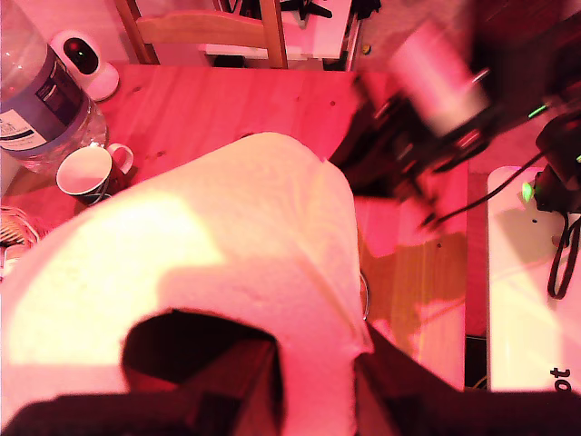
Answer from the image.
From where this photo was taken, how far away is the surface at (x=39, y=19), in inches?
27.7
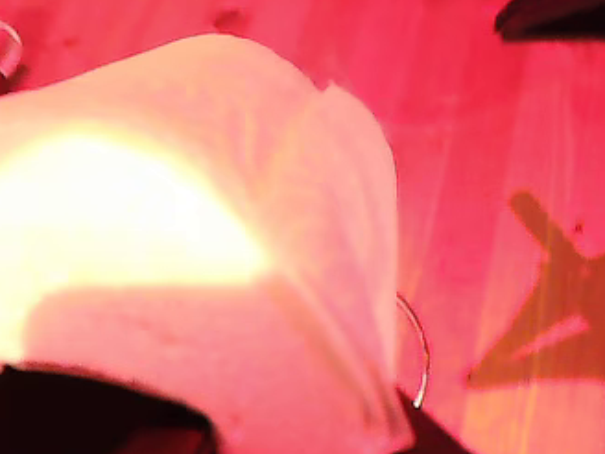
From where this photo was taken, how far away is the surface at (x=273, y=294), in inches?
3.8
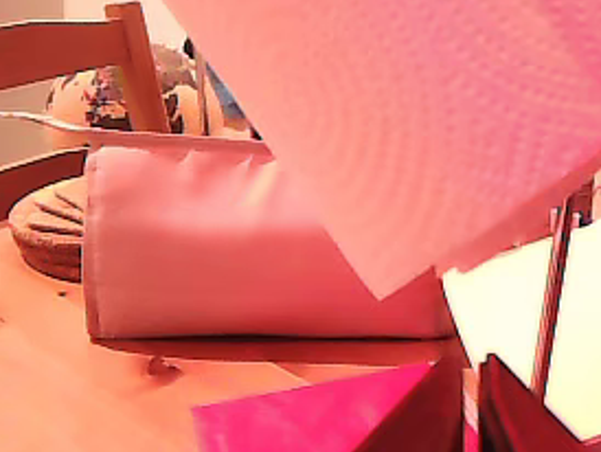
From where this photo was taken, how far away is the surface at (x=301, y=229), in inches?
26.7
